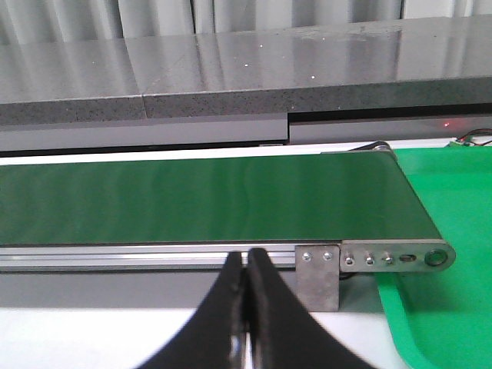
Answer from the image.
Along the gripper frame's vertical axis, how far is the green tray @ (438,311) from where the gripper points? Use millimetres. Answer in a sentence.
Move the gripper 137 mm down.
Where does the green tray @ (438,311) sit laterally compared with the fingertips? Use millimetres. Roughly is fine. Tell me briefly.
Roughly 151 mm to the right.
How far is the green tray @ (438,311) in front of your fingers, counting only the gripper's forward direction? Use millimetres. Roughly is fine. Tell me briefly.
Estimated 149 mm.
